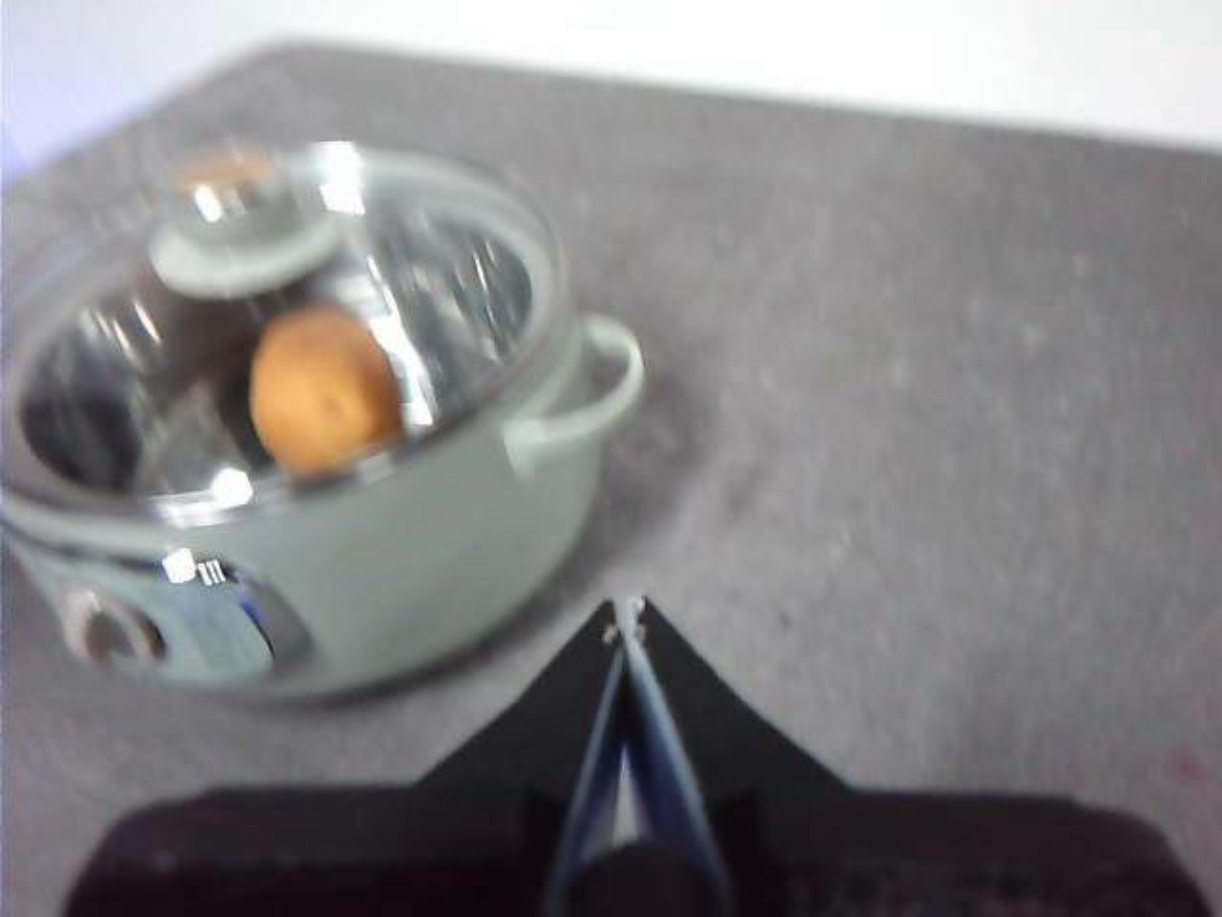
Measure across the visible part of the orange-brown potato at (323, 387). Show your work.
Real size: about 6.3 cm
Opposite edges: (253, 423), (386, 356)
Size in the image = sqrt((386 - 253)^2 + (423 - 356)^2) = 149 px
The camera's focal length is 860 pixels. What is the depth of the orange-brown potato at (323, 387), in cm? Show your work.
Distance from the camera = focal length * real size / size in the image = 860 * 6.3 / 149 = 36.4 cm
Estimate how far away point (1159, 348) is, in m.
0.49
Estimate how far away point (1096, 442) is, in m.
0.44
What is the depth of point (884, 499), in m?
0.43
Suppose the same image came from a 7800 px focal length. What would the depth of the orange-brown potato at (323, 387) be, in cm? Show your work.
Distance from the camera = focal length * real size / size in the image = 7800 * 6.3 / 149 = 329.8 cm
